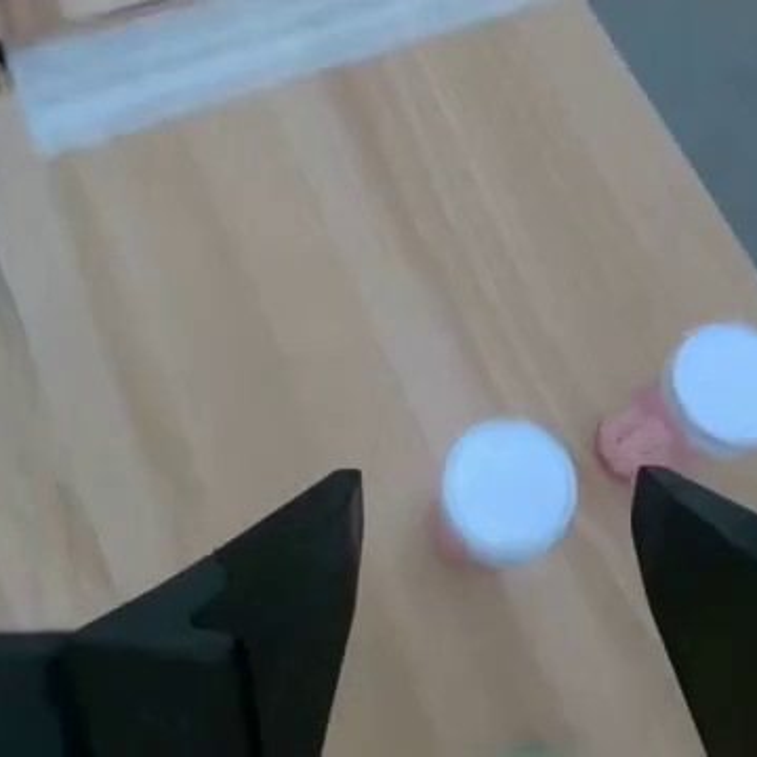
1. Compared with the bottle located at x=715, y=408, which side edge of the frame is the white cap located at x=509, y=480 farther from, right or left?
Right.
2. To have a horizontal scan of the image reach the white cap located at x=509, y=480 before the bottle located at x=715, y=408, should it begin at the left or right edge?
Left.
